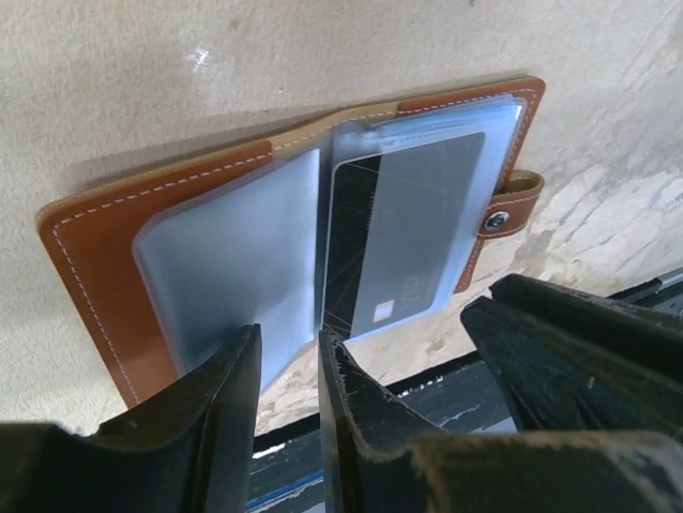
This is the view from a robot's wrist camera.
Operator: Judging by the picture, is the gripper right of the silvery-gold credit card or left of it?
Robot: Left.
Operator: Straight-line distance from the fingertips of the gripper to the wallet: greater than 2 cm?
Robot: Yes.
